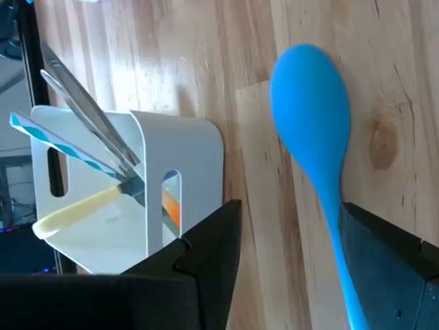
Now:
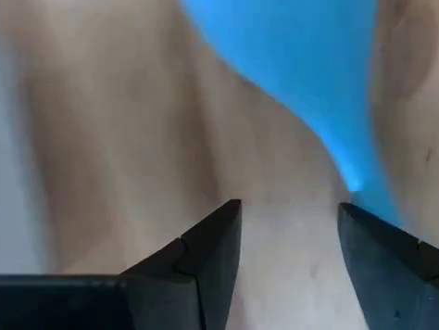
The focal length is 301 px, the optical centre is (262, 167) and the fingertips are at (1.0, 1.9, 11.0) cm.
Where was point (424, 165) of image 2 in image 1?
[400, 208]
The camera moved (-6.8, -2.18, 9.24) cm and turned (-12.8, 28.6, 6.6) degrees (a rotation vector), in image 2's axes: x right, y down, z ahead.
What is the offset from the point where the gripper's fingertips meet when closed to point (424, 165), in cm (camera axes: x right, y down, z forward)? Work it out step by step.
Same point in image 1: (400, 208)
Lens distortion: small
With the camera's turn undone = (400, 208) rotated by (12.8, -28.6, -6.6) degrees = (240, 132)
Disparity in x = 240 - 424 = -184 px
Pixels from centre = 240 - 262 = -22 px
Depth = (focal length * move right - pixels from centre * move ahead) / disparity = (301 * (-6.8) - (-22) * 9.24) / (-184) = (-2046.8 - (-203.28)) / (-184) = -1843.52 / (-184) = 10.0 cm
Right of the camera = (x - centre x) * depth / focal length = (424 - 262) * 10.0 / 301 = 5.4 cm
Down from the camera = (y - centre y) * depth / focal length = (165 - 167) * 10.0 / 301 = -0.1 cm
Offset = (right, down, depth) - fingertips = (5.4, -0.1, 10.0) - (1.0, 1.9, 11.0) = (4.4, -2.0, -1.0) cm
Between the fingers? no
